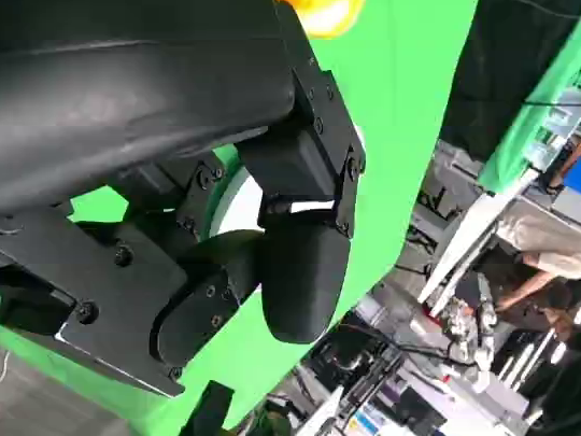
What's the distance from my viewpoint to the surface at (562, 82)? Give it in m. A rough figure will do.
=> ~0.80 m
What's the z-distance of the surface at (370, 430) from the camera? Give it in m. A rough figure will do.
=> ~3.19 m
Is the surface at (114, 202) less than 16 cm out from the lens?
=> no
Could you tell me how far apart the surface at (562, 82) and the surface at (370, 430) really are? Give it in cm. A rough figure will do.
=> ~306 cm
